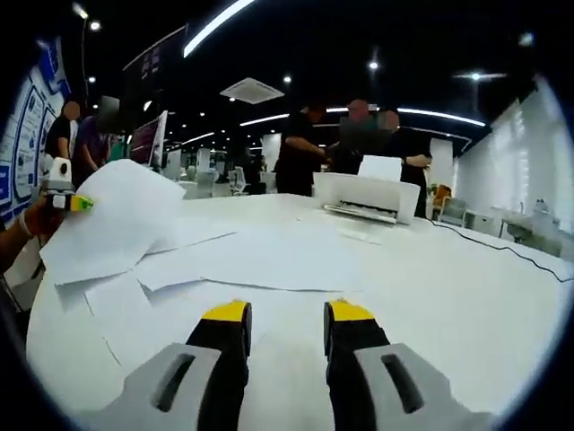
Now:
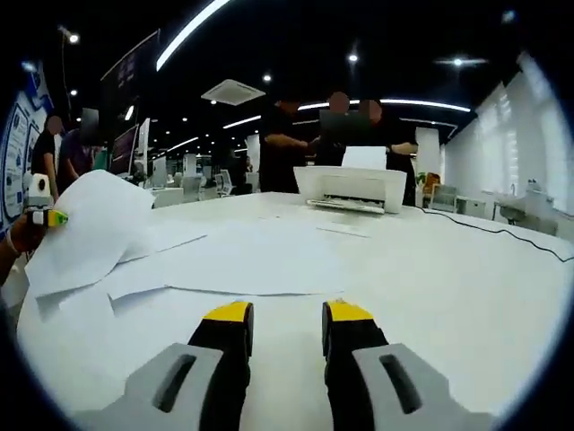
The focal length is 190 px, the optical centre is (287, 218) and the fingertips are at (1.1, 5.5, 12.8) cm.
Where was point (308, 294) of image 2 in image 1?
[330, 292]
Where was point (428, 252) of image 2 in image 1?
[434, 263]
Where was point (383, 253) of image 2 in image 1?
[394, 261]
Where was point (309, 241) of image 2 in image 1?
[329, 244]
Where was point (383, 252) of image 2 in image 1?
[394, 260]
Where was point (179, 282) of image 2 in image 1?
[215, 276]
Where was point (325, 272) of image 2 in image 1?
[344, 273]
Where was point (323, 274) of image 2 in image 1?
[342, 275]
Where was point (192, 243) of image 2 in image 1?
[220, 239]
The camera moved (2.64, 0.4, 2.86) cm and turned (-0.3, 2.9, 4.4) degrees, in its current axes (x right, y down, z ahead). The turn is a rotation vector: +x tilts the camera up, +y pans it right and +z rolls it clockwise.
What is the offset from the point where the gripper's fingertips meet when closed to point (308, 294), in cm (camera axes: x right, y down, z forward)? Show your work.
Match in image 1: (330, 292)
Lens distortion: too large to triangulate
Depth ≈ 17.0 cm
Right of the camera ≈ 2.1 cm
Down from the camera ≈ 7.3 cm
From the fingertips = (right, down, depth) - fingertips = (2.1, 7.3, 17.0) - (1.1, 5.5, 12.8) = (1.0, 1.8, 4.2) cm
Would closing now pinch that exact spot? no
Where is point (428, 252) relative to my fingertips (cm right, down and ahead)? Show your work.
Match in image 1: (434, 263)
Lens distortion: too large to triangulate
Depth ≈ 24.6 cm
Right of the camera ≈ 23.4 cm
Down from the camera ≈ 5.7 cm
From the fingertips = (right, down, depth) - fingertips = (23.4, 5.7, 24.6) - (1.1, 5.5, 12.8) = (22.3, 0.2, 11.8) cm
Would closing now pinch that exact spot? no
